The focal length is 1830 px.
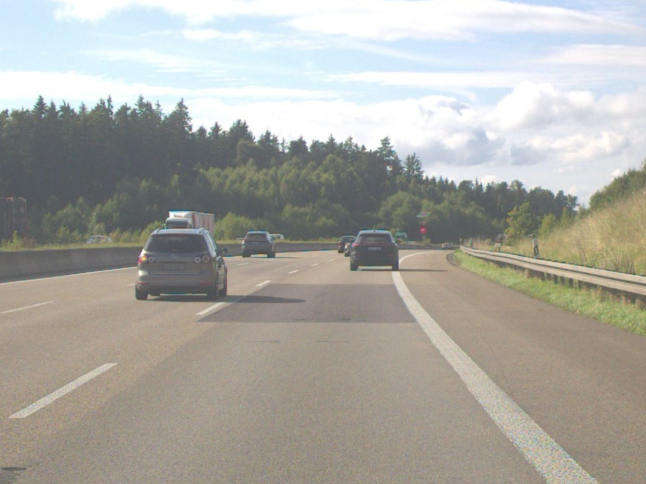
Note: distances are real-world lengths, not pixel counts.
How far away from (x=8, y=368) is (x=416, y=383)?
4.53 metres

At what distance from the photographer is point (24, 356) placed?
21735 mm

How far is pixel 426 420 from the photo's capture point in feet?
48.9

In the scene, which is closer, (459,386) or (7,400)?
(7,400)

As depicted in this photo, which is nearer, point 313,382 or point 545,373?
point 313,382

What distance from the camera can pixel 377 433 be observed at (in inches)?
540

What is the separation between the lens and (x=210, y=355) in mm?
21961

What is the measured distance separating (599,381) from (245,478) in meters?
8.05

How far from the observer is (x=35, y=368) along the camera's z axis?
65.2 feet

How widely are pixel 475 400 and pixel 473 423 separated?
2004mm

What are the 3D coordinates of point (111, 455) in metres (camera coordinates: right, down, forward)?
(-1.43, 1.43, 12.38)

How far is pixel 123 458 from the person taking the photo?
1232cm

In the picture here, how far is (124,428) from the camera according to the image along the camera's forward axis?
1418 cm

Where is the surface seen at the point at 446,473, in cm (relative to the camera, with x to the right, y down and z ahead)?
(78, 145, 1158)

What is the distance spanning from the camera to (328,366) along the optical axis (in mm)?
20438

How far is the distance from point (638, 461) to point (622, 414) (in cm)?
306

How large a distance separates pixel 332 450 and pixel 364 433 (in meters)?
0.97

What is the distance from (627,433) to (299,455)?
288 cm

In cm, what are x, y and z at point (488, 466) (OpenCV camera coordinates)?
(108, 146, 1200)

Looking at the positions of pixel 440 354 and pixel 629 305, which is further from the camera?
pixel 629 305

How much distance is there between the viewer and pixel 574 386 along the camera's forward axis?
17946 mm

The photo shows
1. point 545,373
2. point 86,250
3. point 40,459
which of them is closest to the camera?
point 40,459

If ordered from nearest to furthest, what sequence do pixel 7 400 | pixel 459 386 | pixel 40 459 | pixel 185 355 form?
pixel 40 459 → pixel 7 400 → pixel 459 386 → pixel 185 355
